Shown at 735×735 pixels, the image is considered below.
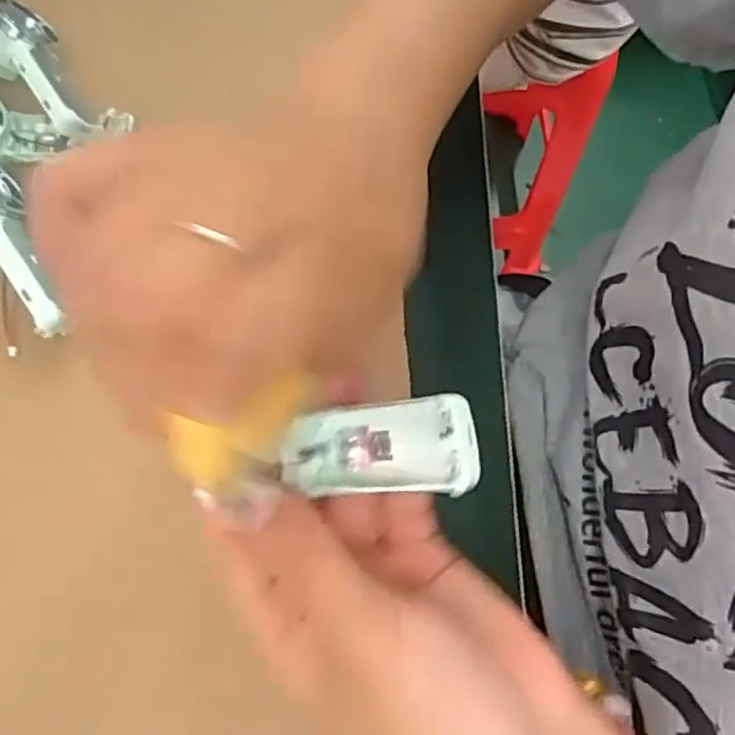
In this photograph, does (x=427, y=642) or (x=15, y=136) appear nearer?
(x=427, y=642)

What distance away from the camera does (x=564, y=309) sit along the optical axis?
36.8 centimetres

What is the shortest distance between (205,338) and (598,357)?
0.199 meters

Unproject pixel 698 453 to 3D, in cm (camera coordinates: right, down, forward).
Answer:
(10.4, 2.6, 22.2)

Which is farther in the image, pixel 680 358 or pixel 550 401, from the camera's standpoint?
pixel 550 401

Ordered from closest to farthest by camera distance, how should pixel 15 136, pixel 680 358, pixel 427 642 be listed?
pixel 427 642
pixel 680 358
pixel 15 136

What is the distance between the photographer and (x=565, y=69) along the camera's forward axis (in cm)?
69.4

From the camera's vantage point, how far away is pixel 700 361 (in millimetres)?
218

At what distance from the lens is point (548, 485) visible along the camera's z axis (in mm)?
324

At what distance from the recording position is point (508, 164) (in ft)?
4.047

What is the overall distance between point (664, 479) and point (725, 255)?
0.080 metres

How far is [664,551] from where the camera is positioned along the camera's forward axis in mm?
237

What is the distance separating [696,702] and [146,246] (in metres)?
0.203

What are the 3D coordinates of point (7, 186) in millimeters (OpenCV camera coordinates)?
(-162, -81, 284)

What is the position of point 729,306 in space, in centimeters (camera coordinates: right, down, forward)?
(10.7, -1.9, 20.4)

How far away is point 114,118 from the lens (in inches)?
11.73

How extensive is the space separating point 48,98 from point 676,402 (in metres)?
0.280

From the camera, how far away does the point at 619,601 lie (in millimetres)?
251

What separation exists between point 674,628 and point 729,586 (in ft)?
0.087

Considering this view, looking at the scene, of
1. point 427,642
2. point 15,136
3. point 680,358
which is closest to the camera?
point 427,642

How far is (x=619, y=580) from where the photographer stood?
25.3 cm

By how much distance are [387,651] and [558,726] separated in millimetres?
52

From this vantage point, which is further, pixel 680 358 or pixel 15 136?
pixel 15 136
